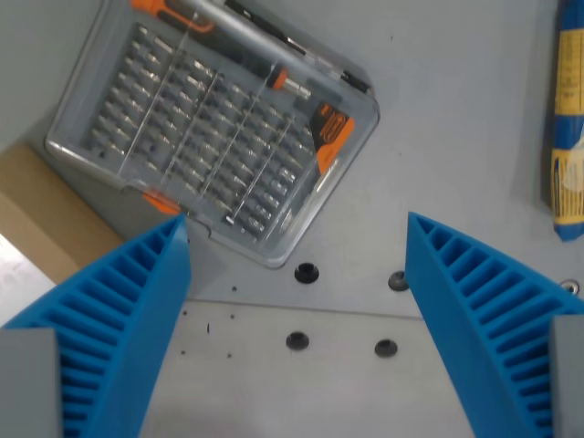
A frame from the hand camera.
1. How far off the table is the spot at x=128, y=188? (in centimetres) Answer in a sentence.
Its height is 1.8 cm.
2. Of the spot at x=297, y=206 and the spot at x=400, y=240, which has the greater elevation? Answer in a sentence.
The spot at x=297, y=206 is higher.
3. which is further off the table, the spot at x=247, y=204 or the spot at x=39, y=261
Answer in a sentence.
It's the spot at x=39, y=261.
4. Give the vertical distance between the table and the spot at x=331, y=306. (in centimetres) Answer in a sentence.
Its height is 0.0 cm.
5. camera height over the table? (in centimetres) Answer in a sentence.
The camera is at 35.5 cm.
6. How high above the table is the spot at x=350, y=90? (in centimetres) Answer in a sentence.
Its height is 1.5 cm.
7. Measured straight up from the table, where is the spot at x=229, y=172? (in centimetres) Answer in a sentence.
It's 1.8 cm up.
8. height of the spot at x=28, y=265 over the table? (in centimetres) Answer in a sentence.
Its height is 6.0 cm.
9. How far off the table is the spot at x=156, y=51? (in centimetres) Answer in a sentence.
Its height is 1.6 cm.
